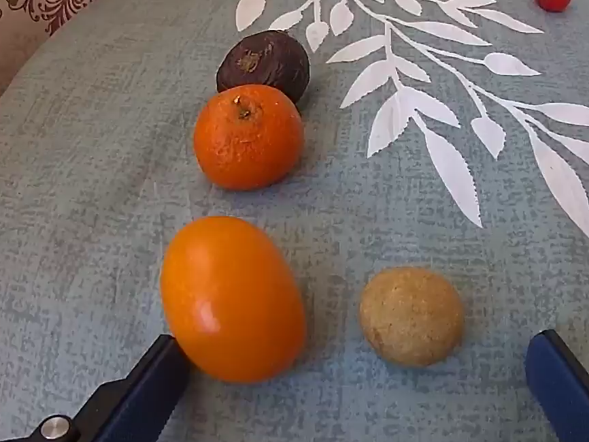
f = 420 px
1. Dragging both straight at the camera, does the dark brown fruit located at 275,59 reach it before the small greenish-brown fruit located at 411,311?
no
2. A time-of-flight sensor at the camera times light round trips. Which gives the longer round trip: the orange located at 232,305 or the dark brown fruit located at 275,59?
the dark brown fruit
3. In a y-up frame laid over the photo, is the y component of the offset vector from the small greenish-brown fruit located at 411,311 toward the dark brown fruit located at 275,59 positive or negative?
positive
4. If motion from the orange located at 232,305's position to the small greenish-brown fruit located at 411,311's position continued one more equal step, would it end up to the left or right of the small greenish-brown fruit located at 411,311?
right
5. If this photo is mirrored horizontally, which side of the dark brown fruit located at 275,59 will the small greenish-brown fruit located at 411,311 be on, right or left?
left
